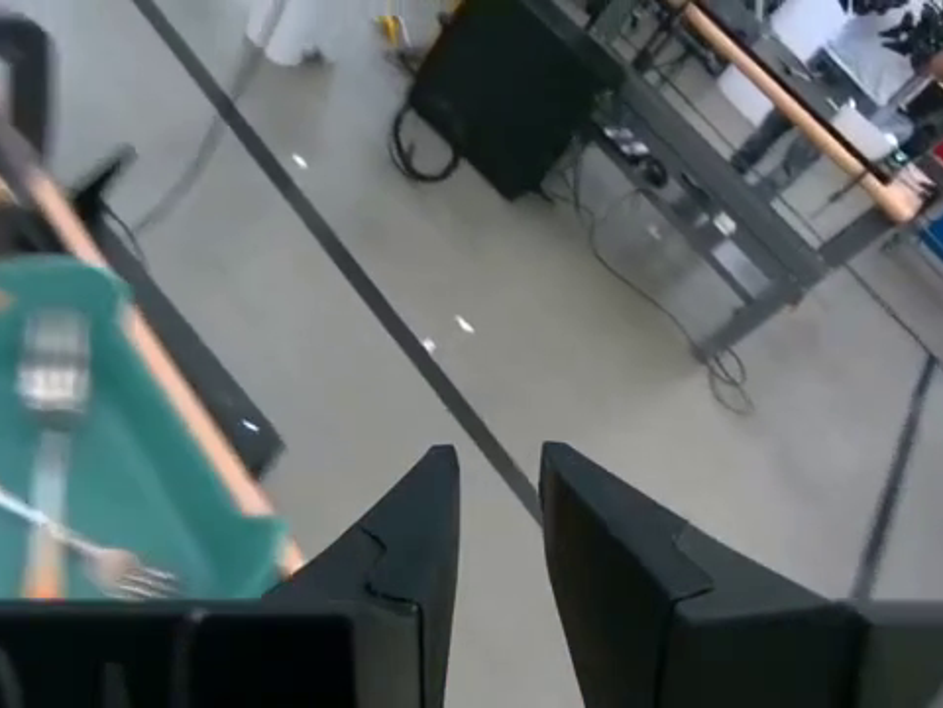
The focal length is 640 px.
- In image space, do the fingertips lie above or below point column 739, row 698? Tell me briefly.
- The fingertips appear above point column 739, row 698 in the frame.
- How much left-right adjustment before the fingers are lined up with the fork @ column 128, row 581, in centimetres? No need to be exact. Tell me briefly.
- 18 centimeters left, approximately.
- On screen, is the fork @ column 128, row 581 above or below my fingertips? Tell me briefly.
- In the shot, the fork @ column 128, row 581 is below the fingertips.
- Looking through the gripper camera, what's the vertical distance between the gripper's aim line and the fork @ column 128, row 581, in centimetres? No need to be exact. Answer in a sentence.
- Moving 17 centimeters down aligns it.
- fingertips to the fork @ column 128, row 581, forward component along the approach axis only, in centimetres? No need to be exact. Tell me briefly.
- Something like 17 centimeters.
